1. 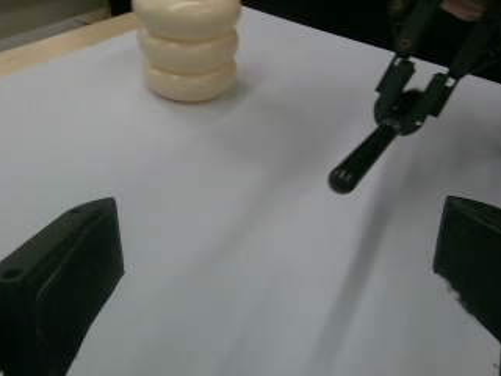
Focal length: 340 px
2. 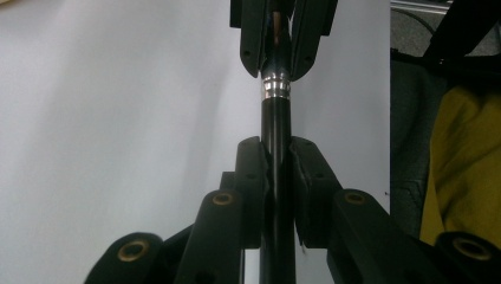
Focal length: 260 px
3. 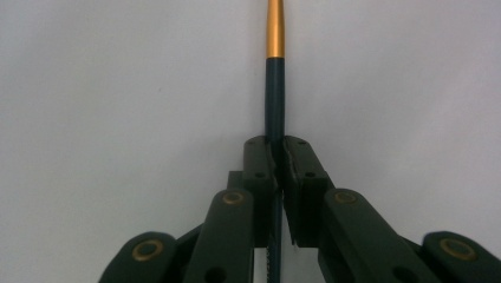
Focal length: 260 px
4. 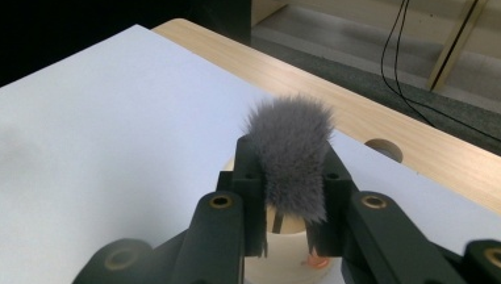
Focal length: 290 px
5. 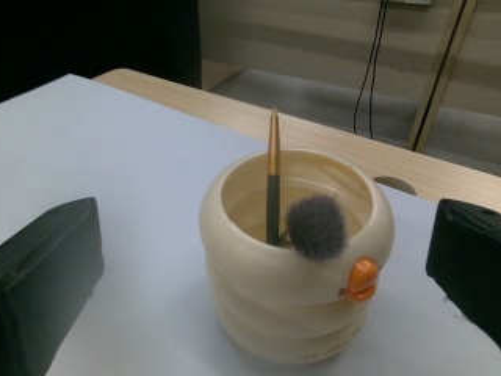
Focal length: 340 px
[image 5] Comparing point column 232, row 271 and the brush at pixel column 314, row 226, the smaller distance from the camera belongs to the brush at pixel column 314, row 226.
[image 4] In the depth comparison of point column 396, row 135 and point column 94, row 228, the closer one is point column 94, row 228.
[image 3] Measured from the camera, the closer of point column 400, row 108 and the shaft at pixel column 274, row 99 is the shaft at pixel column 274, row 99.
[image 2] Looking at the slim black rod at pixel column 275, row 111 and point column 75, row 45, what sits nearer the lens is the slim black rod at pixel column 275, row 111.
